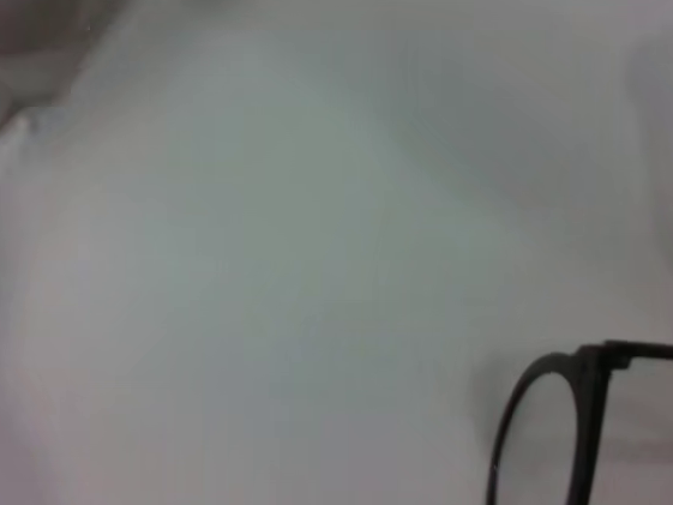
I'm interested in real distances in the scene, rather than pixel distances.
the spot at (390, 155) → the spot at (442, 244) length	0.032 m.
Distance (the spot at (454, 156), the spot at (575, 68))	0.047 m.
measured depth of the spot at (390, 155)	0.222 m.
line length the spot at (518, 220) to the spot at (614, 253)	0.033 m.
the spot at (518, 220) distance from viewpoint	0.224 m.
